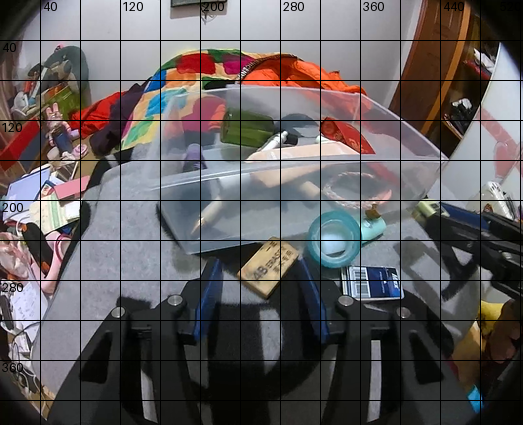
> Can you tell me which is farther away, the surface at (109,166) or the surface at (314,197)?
surface at (109,166)
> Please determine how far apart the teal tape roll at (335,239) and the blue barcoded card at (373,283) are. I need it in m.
0.044
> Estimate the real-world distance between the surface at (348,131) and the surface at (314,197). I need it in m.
0.150
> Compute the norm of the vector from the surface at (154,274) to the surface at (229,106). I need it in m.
0.187
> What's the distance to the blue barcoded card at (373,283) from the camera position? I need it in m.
0.121
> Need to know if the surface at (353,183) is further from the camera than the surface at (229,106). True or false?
False
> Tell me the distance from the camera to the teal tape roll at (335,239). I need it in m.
0.129
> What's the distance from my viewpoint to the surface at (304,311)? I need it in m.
0.115
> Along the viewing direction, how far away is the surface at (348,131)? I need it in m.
0.219
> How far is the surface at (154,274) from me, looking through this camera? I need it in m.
0.124
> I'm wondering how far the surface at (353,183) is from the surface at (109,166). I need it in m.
0.275
